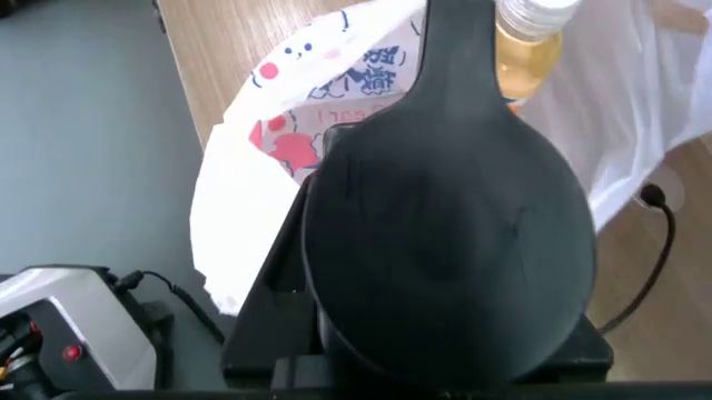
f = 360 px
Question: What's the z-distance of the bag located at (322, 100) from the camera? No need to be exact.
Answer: roughly 348 millimeters

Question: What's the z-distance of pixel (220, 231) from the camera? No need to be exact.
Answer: roughly 199 millimeters

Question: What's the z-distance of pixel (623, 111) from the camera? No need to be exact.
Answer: roughly 250 millimeters

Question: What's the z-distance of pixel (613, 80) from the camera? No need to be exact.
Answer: roughly 257 millimeters

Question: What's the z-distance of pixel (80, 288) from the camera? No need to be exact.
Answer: roughly 794 millimeters

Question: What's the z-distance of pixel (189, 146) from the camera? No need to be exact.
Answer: roughly 1106 millimeters

